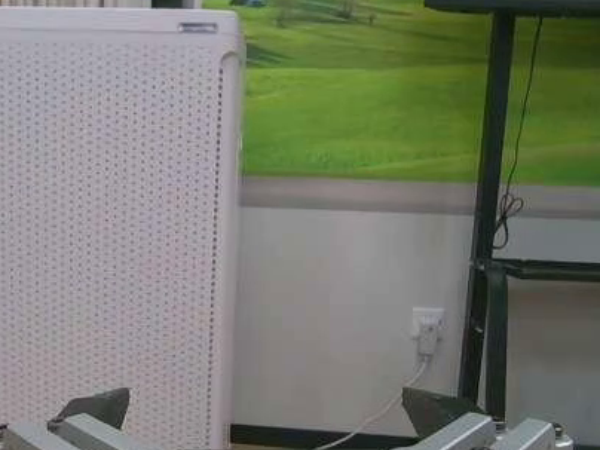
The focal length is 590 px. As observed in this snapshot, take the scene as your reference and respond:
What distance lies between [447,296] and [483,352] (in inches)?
7.78

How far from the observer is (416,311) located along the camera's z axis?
165.5cm

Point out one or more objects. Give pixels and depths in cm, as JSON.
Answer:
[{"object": "television stand", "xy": [490, 170], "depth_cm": 148.6}, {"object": "appliance", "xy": [88, 220], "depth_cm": 110.1}]

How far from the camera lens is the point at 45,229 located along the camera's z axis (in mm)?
1103

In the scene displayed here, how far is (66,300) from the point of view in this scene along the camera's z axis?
1.114 metres

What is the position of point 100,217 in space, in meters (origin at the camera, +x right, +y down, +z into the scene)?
(-0.388, -0.014, 1.101)

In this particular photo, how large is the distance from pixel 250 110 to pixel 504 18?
2.146 ft

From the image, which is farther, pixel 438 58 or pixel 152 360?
pixel 438 58

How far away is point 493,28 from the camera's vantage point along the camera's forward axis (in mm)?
1471

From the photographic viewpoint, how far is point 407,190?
1.633m

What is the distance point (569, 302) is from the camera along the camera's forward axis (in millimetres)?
1656

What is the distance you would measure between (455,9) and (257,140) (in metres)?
0.582

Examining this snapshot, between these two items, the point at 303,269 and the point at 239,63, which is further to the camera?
the point at 303,269

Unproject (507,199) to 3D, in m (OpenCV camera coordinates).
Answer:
(0.547, -0.063, 1.627)

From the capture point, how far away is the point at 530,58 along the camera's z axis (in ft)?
5.258

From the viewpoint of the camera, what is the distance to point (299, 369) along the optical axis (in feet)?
5.510

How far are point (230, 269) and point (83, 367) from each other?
0.361m
